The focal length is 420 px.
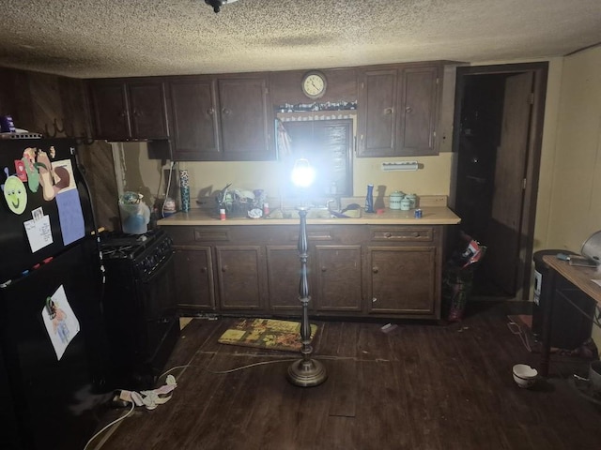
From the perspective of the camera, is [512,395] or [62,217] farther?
[512,395]

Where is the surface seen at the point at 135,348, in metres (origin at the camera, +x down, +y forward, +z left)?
(0.76, 2.61, 1.02)

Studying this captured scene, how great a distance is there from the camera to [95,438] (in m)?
2.28

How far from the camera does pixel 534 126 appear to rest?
3.47 m

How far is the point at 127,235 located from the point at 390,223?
190cm

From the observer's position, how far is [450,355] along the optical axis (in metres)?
2.97

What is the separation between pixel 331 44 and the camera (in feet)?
8.11

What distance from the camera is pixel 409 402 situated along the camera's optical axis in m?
2.49

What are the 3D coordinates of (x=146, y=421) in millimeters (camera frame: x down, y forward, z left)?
(1123, 2416, 882)

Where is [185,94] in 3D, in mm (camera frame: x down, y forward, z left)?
(-1098, 3549, 964)

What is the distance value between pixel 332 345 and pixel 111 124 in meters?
2.65

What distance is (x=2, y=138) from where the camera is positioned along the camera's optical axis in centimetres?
176

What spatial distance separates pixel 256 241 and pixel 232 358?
0.93 m

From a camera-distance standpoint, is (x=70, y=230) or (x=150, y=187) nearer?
(x=70, y=230)

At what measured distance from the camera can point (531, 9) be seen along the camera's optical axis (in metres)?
1.84

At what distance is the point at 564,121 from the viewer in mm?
3301

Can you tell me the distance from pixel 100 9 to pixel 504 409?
9.28ft

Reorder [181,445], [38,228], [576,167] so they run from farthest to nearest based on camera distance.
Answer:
[576,167]
[181,445]
[38,228]

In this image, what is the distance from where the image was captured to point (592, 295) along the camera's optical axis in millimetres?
2010

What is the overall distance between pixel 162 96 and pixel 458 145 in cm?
253

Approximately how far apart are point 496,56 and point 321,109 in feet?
4.50

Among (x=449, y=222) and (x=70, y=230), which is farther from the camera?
(x=449, y=222)

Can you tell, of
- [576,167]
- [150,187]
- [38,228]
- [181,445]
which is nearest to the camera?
[38,228]
